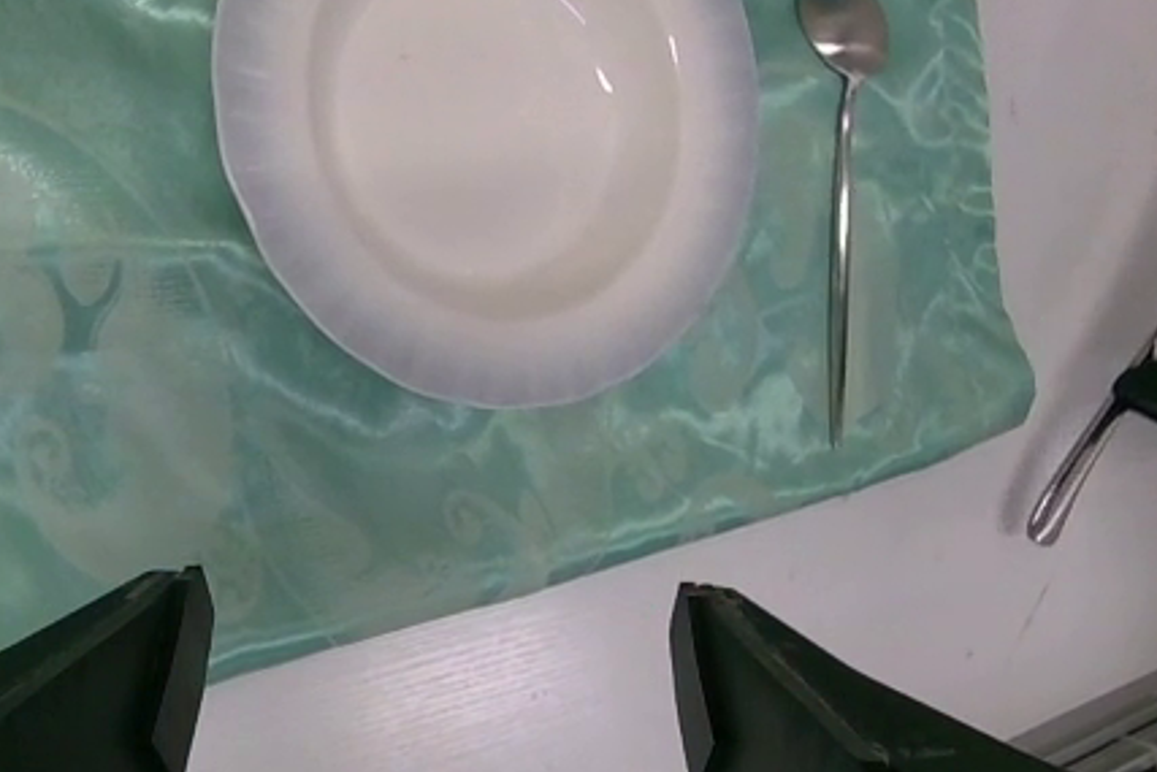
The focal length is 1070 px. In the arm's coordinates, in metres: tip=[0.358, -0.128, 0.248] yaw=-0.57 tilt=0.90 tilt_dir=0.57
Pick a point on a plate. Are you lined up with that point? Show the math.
Plate: pixel (486, 52)
Where the gripper would land if lowered straight down: (141, 474)
Error right in the image ≈ 0.123 m
Error up in the image ≈ 0.150 m
Image right, in the arm's axes = (cos(yaw), sin(yaw)) = (cos(-0.57), sin(-0.57)) = (0.842, -0.540)
Image up, in the arm's axes = (-sin(yaw), cos(yaw)) = (0.540, 0.842)
Move = error right × image right + error up × image up = 0.123 × (0.842, -0.540) + 0.150 × (0.540, 0.842) = (0.185, 0.060) m
Target = tip + move = (0.358, -0.128) + (0.185, 0.060) = (0.543, -0.068) m
Distance to move = √(0.185² + 0.060²) = 0.194 m
Lined up (within 0.02 m)? 0.194 ≥ 0.02, so no
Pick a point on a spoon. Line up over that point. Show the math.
Spoon: pixel (841, 14)
Where the gripper would land if lowered straight down: (141, 474)
Error right in the image ≈ 0.296 m
Error up in the image ≈ 0.191 m
Image right, in the arm's axes = (cos(yaw), sin(yaw)) = (cos(-0.57), sin(-0.57)) = (0.842, -0.540)
Image up, in the arm's axes = (-sin(yaw), cos(yaw)) = (0.540, 0.842)
Move = error right × image right + error up × image up = 0.296 × (0.842, -0.540) + 0.191 × (0.540, 0.842) = (0.352, 0.001) m
Target = tip + move = (0.358, -0.128) + (0.352, 0.001) = (0.710, -0.127) m
Distance to move = √(0.352² + 0.001²) = 0.352 m
Lined up to begin with (within 0.02 m)? 0.352 ≥ 0.02, so no
